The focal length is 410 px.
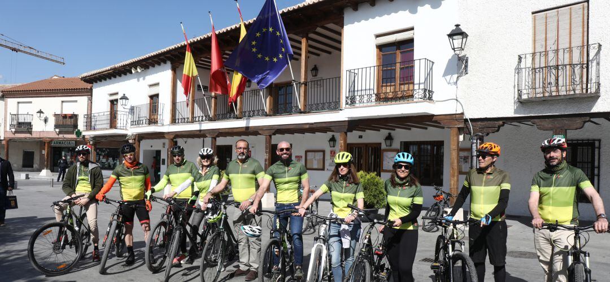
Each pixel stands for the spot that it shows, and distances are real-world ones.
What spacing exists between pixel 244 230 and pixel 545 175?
3.40 meters

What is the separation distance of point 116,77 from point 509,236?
73.0 feet

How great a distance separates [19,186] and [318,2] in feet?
58.1

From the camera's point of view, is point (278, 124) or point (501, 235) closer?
point (501, 235)

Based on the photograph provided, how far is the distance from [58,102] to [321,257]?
3524cm

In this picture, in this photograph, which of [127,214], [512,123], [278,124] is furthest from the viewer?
[278,124]

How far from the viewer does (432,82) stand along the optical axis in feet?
37.0

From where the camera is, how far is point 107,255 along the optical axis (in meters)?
5.51

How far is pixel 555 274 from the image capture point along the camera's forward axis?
4168mm

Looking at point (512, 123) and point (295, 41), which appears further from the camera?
point (295, 41)

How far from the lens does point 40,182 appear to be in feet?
79.8

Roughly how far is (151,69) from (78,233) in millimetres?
16611

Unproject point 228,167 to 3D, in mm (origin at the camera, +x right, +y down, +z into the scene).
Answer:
(-1103, 387, 5934)

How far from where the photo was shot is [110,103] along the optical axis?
24.6 metres

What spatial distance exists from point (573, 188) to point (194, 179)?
4971 millimetres

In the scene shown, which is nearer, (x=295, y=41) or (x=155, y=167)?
(x=295, y=41)

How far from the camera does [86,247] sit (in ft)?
20.0

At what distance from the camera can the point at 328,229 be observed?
4652mm

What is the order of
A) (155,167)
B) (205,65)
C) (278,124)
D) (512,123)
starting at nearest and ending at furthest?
(512,123), (278,124), (205,65), (155,167)

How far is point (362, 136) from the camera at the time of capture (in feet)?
50.6

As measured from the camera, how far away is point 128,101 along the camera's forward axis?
22.7 m

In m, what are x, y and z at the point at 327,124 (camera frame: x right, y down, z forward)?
(0.71, -0.51, 13.04)

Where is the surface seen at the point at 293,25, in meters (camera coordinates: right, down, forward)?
(-0.39, -3.93, 14.02)
